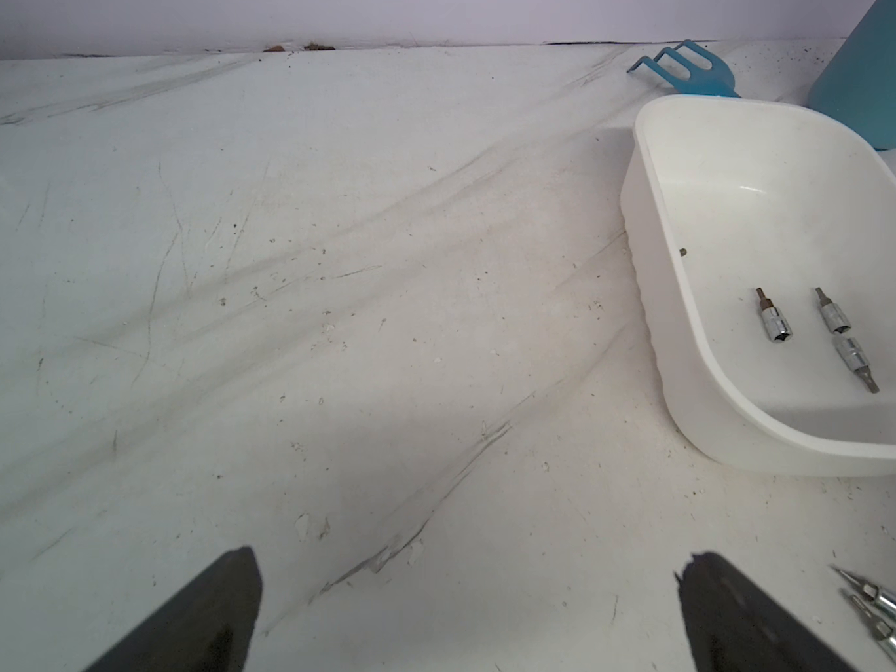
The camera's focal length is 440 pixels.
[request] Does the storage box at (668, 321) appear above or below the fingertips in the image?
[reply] above
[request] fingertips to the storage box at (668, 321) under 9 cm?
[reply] no
